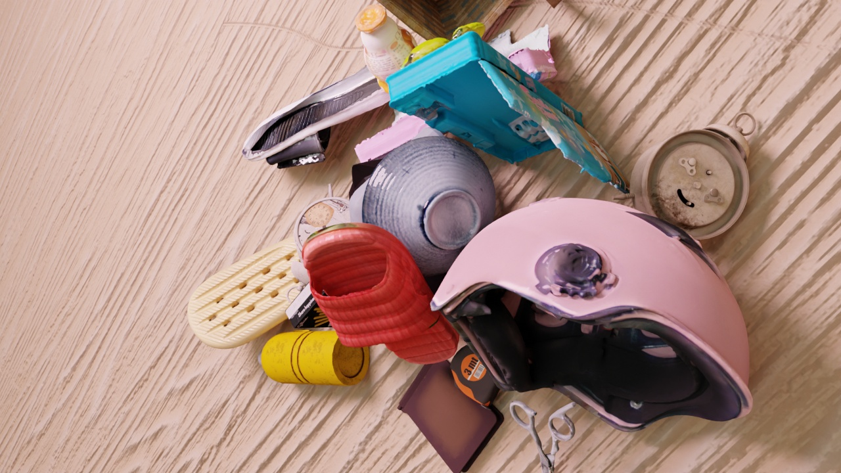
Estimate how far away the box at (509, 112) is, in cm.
54.6
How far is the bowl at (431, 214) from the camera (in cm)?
55.0
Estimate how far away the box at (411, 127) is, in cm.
68.2
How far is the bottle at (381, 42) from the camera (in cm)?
68.4
